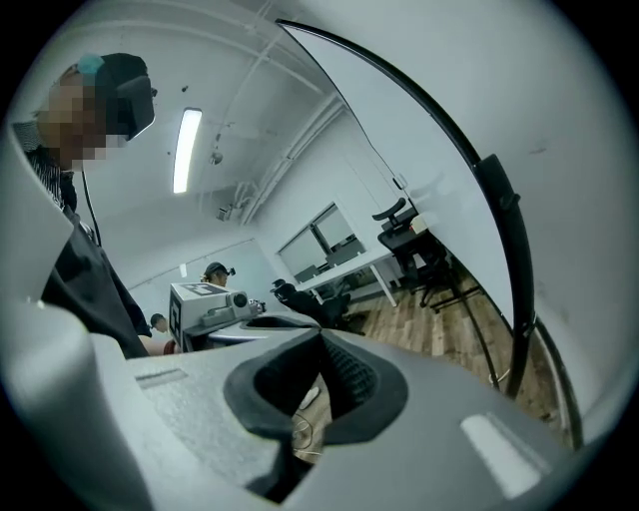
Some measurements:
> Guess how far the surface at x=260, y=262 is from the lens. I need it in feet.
approximately 12.0 ft
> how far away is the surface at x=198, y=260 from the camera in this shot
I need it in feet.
approximately 8.5 ft
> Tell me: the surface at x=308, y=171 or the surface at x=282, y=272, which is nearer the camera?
the surface at x=308, y=171
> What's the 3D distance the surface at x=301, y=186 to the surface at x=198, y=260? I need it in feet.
approximately 8.6 ft
